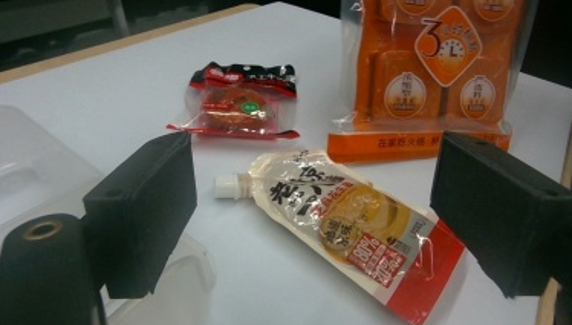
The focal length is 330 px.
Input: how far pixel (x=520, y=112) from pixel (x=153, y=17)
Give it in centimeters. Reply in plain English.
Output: I'd say 242.3cm.
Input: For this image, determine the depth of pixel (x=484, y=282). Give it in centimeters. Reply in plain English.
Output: About 21.2cm.
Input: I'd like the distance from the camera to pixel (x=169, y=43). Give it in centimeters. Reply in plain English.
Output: Pixel (x=169, y=43) sits about 46.7cm away.
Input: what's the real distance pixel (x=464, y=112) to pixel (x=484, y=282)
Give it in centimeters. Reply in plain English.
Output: Looks like 15.6cm.
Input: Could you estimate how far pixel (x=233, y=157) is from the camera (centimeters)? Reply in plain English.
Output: Approximately 29.2cm.
